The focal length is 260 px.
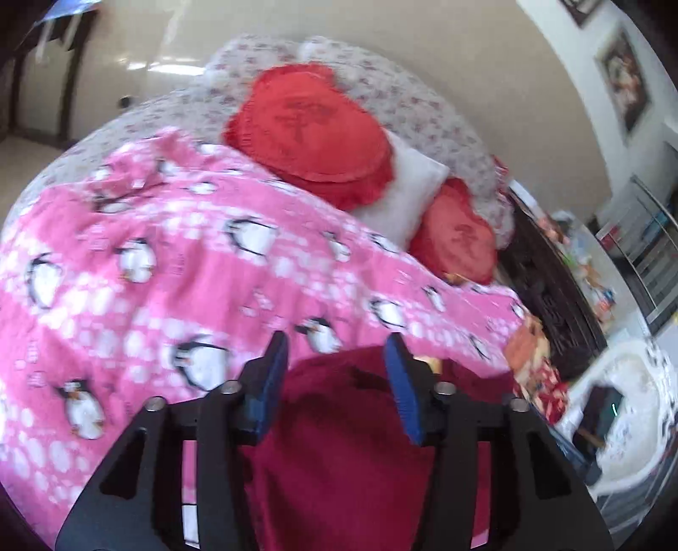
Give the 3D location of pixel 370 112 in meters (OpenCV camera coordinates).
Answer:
(0.100, -0.480, 0.646)

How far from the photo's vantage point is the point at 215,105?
1.831 ft

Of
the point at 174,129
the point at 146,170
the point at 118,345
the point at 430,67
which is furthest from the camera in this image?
the point at 430,67

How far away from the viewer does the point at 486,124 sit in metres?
0.921

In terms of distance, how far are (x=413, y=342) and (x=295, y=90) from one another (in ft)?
1.962

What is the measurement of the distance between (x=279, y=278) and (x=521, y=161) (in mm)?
1487

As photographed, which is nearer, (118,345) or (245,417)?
(245,417)

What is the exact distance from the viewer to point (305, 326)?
0.235 m

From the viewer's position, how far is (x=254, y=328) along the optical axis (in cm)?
20.8

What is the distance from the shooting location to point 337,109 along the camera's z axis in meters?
0.513

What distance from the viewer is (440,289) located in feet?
1.363

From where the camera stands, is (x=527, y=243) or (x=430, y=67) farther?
(x=527, y=243)

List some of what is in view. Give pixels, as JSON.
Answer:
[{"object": "garment", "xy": [339, 445]}]

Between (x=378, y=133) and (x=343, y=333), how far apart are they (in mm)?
488

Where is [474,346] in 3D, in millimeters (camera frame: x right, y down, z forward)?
(216, 108, 356)

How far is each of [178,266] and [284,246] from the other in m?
0.111

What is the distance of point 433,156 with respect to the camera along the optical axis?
0.752 m

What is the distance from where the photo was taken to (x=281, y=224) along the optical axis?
0.277 metres
